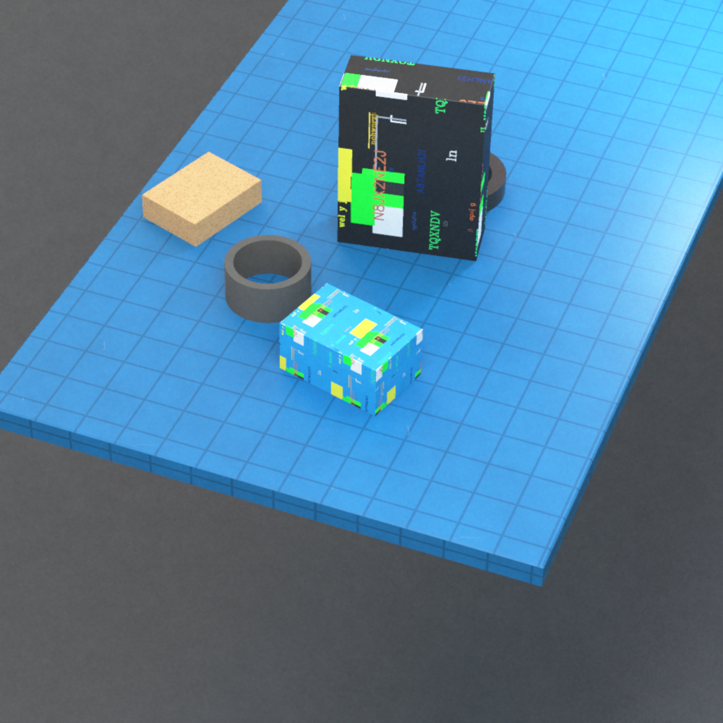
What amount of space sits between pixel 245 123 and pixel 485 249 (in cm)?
37.1

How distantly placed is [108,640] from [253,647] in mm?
202

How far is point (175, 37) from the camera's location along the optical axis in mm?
4311

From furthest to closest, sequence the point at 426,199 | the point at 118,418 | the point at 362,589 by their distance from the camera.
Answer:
the point at 362,589
the point at 426,199
the point at 118,418

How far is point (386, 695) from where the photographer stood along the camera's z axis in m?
3.112

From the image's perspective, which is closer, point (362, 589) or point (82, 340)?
point (82, 340)

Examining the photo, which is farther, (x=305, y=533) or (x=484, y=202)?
(x=305, y=533)

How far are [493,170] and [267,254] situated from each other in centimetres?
30.9

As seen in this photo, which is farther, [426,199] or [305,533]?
[305,533]

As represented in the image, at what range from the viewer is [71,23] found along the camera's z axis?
14.242 feet

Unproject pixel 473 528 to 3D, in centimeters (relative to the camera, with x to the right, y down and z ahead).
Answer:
(11.1, 16.6, 227.8)

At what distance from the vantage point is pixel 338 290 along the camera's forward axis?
8.042ft

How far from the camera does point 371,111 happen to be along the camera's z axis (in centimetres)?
248.8

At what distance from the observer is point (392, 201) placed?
2562mm

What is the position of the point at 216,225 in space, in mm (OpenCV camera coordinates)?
(-166, -155, 2619)

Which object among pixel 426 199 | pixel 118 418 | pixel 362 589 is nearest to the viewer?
pixel 118 418

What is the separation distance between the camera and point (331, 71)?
287.5cm

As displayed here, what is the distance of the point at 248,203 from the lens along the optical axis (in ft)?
8.692

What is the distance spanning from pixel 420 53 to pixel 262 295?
56.3 cm

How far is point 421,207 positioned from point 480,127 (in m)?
0.133

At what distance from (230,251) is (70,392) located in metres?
0.248

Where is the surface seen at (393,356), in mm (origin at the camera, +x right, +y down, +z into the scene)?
(33, -5, 2375)

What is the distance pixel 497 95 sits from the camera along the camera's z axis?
9.326ft
